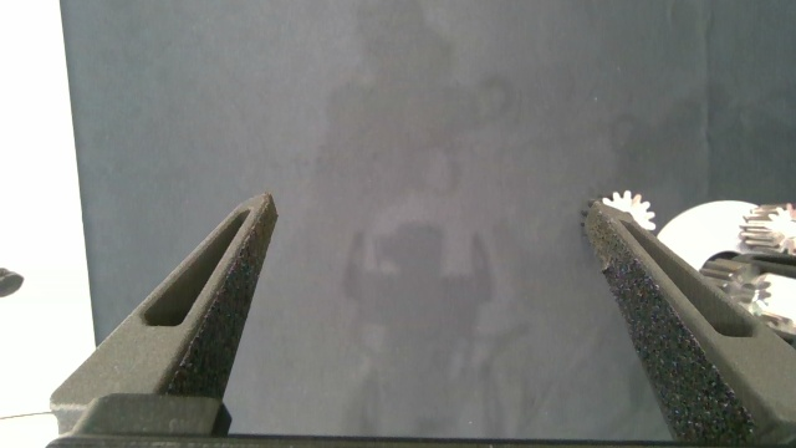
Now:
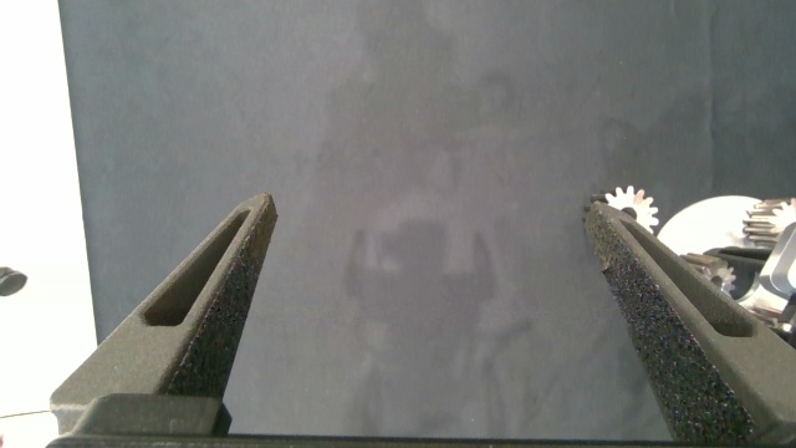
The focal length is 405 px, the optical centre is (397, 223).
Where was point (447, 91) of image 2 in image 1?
[446, 95]
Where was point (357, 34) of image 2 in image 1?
[357, 38]
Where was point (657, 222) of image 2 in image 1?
[654, 226]
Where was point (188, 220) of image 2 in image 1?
[187, 222]
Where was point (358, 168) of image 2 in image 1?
[358, 171]
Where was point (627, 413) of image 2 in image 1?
[624, 416]
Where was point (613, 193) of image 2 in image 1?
[610, 198]
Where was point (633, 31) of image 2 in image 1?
[631, 37]
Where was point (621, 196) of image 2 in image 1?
[618, 200]
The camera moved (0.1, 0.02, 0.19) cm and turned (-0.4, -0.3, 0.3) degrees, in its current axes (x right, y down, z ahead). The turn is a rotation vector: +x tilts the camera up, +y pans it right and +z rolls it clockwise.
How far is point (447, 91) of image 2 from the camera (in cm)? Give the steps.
Match in image 1: (446, 95)
Lens distortion: small
With the camera's turn undone = (446, 95) rotated by (0.4, 0.3, -0.3) degrees = (448, 92)
Disparity in x = 448 − 447 = 1 px, too small to triangulate
Depth ≈ 37.1 cm
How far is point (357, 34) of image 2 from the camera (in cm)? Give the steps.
Match in image 1: (357, 38)
Lens distortion: small
With the camera's turn undone = (357, 38) rotated by (0.4, 0.3, -0.3) degrees = (358, 35)
Disparity in x = 358 − 357 = 1 px, too small to triangulate
Depth ≈ 37.3 cm
